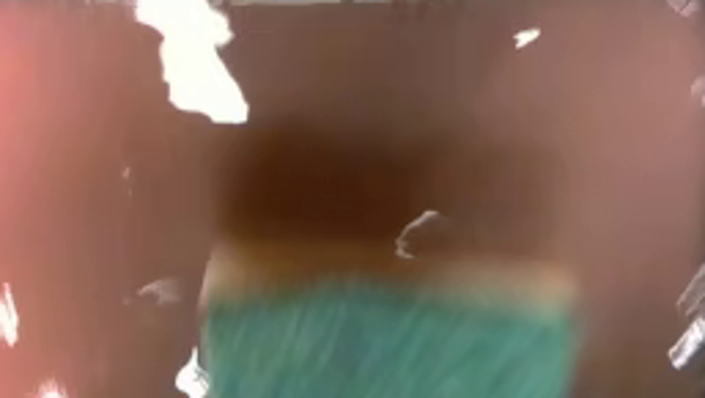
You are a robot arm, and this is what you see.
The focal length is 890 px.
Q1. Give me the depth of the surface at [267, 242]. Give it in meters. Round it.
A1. roughly 0.15m

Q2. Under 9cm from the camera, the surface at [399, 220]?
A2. no

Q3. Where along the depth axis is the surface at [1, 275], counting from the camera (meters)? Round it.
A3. roughly 0.15m

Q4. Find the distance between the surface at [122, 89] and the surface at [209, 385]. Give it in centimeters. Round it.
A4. roughly 5cm

